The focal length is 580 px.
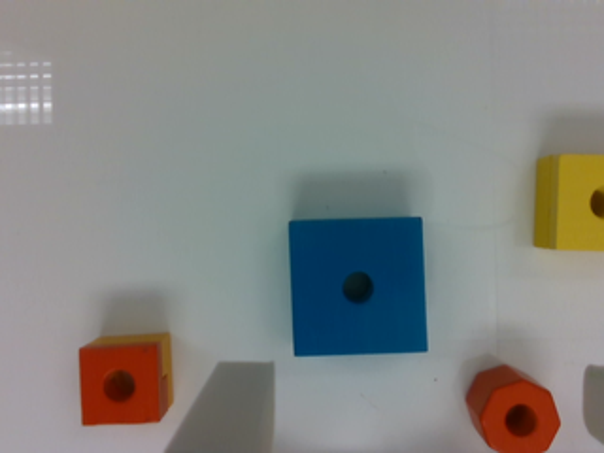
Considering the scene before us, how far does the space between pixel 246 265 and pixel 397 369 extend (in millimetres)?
104

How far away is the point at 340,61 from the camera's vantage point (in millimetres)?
324

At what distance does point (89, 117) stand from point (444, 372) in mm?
245

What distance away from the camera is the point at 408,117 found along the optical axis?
0.325m

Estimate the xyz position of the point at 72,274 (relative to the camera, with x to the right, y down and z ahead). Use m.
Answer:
(-0.130, 0.028, 0.328)

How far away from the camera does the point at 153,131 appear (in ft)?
1.067

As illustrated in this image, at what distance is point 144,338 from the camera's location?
12.48 inches

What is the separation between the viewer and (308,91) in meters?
0.324

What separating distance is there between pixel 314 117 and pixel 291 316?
0.364ft

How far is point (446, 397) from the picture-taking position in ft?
1.077

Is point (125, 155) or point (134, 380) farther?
point (125, 155)

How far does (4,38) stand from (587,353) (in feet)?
1.215

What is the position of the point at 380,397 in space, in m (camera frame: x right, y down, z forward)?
(0.044, 0.097, 0.329)

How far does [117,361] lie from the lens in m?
0.300

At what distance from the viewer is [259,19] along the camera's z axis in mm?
324

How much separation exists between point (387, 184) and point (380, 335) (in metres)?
0.085

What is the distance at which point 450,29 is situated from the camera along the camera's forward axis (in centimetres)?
32.3

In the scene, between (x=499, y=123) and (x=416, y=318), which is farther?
(x=499, y=123)

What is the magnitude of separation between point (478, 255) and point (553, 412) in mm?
89

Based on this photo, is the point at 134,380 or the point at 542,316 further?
the point at 542,316

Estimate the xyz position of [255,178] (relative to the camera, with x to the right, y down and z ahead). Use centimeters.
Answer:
(-2.7, -2.7, 32.6)
